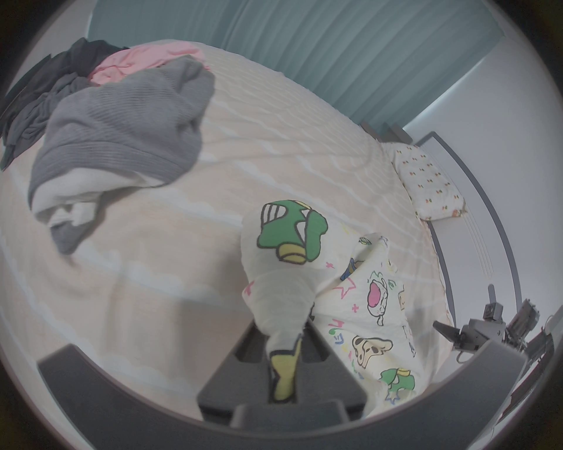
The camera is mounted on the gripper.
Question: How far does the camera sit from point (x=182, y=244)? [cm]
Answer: 11.9 centimetres, roughly.

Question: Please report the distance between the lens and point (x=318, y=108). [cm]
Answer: Looks like 57.1 centimetres.

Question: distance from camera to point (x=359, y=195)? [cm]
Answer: Around 31.8 centimetres.

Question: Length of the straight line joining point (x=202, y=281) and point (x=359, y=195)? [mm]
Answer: That's roughly 338 millimetres.

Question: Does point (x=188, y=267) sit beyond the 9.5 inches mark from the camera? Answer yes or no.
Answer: No

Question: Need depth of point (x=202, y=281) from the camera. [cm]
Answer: That's 11.4 centimetres.

